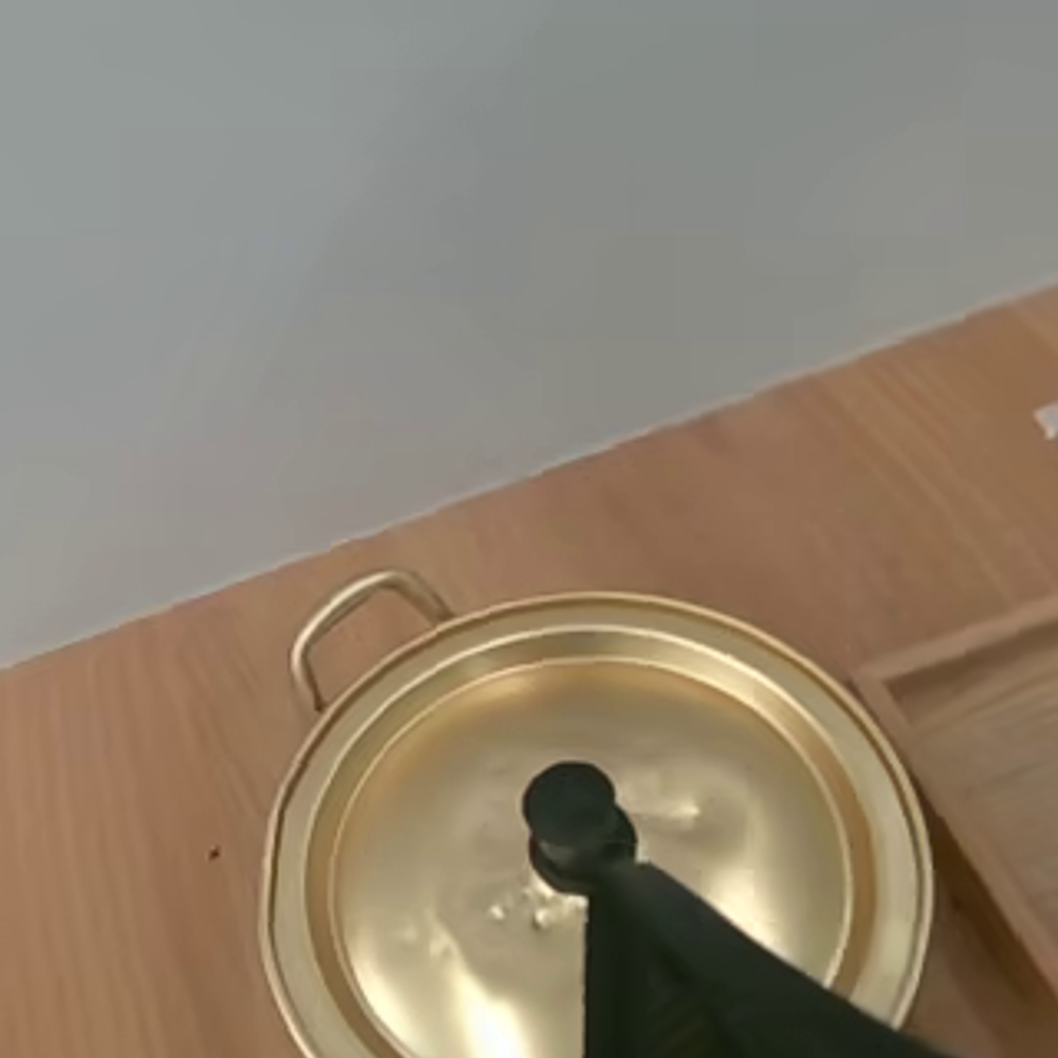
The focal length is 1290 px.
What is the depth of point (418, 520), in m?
0.52
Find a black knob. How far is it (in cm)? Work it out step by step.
Position in the image: (576, 805)
Edge pixels: (529, 851), (620, 805)
Apparent size = sqrt((620 - 529)**2 + (851 - 805)**2) = 102 px
Real size ~ 2.5 cm
Depth = focal length * real size / apparent size = 1290 * 2.5 / 102 = 31.6 cm
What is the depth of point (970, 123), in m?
0.45
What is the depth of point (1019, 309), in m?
0.51
